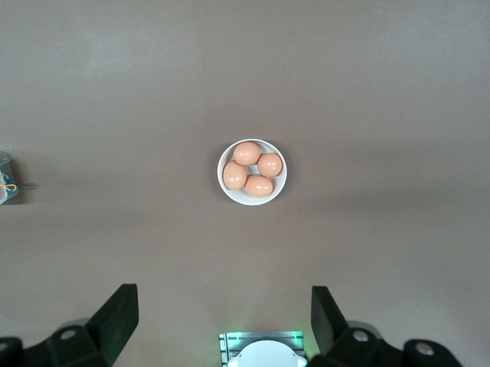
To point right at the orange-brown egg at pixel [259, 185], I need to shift 3.5 centimetres to the right and 1.8 centimetres up.
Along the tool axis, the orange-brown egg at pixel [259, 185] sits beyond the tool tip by 35.4 centimetres.
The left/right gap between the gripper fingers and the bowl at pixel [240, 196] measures 0.3 centimetres to the right.
